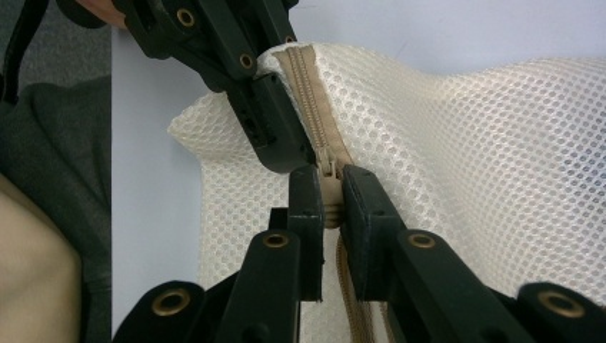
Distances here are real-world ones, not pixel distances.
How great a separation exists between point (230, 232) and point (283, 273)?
8.2 centimetres

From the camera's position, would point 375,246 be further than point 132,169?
No

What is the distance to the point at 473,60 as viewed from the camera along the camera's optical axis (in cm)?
19.0

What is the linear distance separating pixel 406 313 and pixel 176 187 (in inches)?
4.79

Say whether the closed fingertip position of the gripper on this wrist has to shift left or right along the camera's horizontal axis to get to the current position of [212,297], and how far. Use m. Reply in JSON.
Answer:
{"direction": "left", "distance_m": 0.026}

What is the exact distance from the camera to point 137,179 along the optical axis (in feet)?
0.497

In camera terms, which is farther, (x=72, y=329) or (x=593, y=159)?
(x=72, y=329)

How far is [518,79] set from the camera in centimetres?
15.9

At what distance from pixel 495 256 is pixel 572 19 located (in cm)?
18.2

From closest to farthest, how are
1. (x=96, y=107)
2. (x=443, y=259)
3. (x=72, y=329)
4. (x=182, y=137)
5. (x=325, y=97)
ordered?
1. (x=443, y=259)
2. (x=325, y=97)
3. (x=182, y=137)
4. (x=72, y=329)
5. (x=96, y=107)

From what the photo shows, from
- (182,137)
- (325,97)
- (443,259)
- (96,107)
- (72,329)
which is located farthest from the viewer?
(96,107)

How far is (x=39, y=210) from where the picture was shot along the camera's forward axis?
0.218m

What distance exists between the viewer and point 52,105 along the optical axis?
0.248m

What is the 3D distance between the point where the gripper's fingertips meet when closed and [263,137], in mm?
31

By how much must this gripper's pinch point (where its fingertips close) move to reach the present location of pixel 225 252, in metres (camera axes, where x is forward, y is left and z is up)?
(0.019, 0.042, -0.028)

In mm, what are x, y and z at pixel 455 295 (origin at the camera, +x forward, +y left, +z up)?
(52, -26, -21)

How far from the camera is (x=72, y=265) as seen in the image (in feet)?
0.690

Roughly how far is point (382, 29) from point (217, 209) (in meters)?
0.148

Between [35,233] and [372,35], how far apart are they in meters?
0.249

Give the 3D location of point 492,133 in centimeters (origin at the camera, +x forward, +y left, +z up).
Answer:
(15.9, -9.8, 1.9)

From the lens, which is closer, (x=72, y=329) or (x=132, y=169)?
(x=132, y=169)

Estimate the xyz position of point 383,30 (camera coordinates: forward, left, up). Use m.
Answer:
(0.194, -0.051, 0.088)

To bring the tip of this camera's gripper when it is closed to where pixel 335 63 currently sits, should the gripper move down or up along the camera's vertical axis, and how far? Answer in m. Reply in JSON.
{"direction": "up", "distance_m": 0.041}

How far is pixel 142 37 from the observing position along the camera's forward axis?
0.098 metres

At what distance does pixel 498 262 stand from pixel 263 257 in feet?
0.411

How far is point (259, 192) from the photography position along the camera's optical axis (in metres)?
0.145

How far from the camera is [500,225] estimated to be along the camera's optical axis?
0.491 feet
